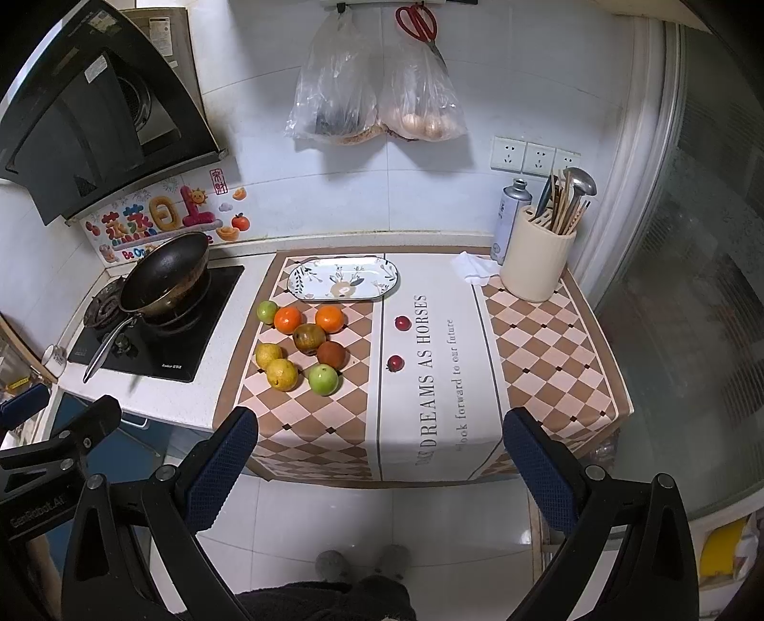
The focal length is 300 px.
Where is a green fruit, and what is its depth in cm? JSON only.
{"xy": [322, 378], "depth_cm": 50.6}
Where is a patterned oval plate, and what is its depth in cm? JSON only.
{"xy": [327, 279], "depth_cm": 73.7}
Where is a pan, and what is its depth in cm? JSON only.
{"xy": [168, 273], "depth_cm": 69.8}
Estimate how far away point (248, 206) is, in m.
0.73
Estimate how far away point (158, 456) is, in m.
1.06
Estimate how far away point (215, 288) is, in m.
0.75
